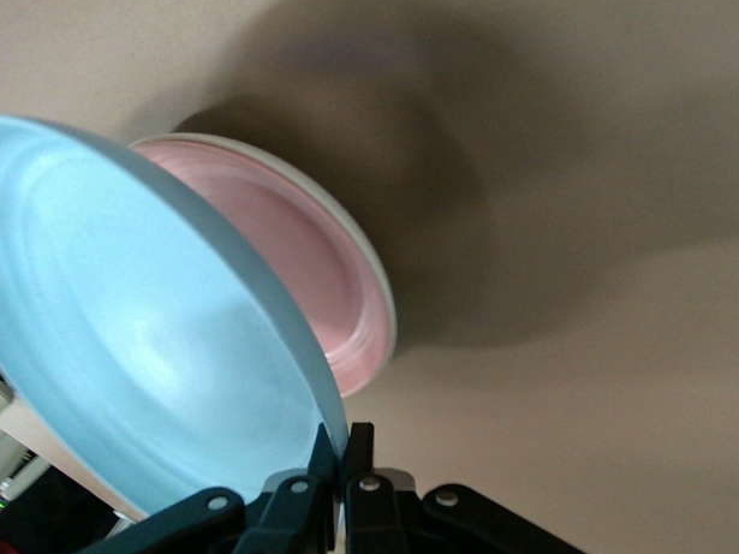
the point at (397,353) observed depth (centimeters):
31.0
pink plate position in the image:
(304,256)
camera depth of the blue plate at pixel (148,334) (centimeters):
19.2
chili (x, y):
Not in frame
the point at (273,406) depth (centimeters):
18.2
